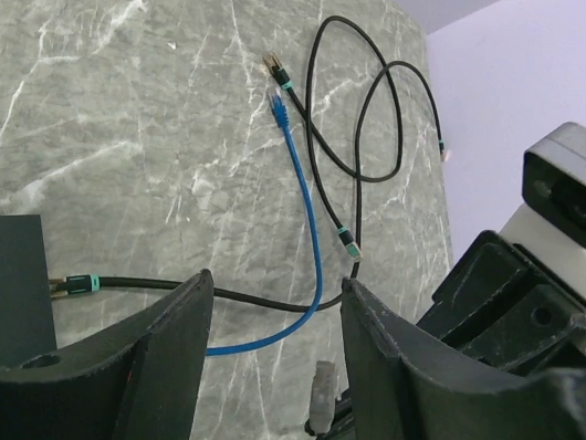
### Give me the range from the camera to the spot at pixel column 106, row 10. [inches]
13.6 inches

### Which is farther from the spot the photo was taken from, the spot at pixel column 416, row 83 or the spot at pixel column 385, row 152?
the spot at pixel column 416, row 83

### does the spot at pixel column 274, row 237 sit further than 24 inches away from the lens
no

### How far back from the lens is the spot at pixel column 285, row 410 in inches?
16.4 inches

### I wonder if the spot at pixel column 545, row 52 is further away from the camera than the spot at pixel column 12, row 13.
yes

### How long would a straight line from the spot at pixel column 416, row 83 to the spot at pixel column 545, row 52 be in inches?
8.8 inches

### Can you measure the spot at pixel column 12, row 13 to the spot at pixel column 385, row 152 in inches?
19.7 inches

